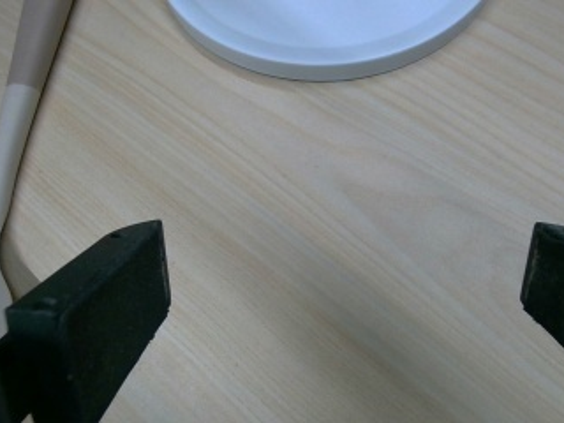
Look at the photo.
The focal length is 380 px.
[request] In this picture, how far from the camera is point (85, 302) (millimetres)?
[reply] 63 mm
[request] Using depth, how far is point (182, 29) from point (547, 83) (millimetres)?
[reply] 200 mm
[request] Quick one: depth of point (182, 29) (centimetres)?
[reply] 22.4 cm
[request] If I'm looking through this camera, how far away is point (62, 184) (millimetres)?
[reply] 202 mm
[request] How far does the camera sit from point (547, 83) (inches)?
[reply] 7.3 in
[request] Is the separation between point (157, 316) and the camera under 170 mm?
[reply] yep
